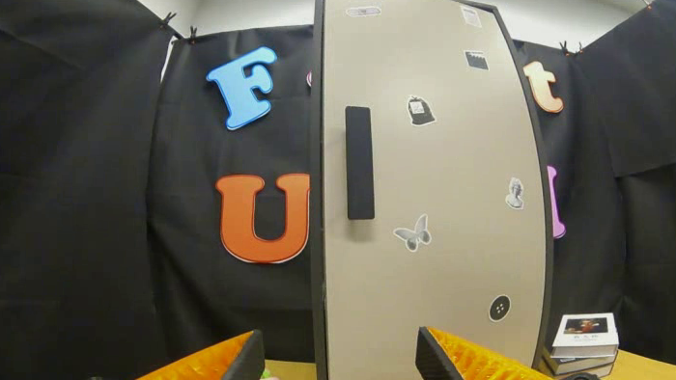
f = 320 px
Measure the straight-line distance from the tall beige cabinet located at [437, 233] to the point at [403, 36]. 33.9 centimeters
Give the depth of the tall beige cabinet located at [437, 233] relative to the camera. 36.6 centimeters
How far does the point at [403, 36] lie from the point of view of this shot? 41.8 centimeters
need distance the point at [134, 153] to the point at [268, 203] 46.1 centimeters
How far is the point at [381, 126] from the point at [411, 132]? 4.1 centimeters
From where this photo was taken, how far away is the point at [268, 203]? 87.9 centimeters
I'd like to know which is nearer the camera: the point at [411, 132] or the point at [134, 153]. The point at [411, 132]
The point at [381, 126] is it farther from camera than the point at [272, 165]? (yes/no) No
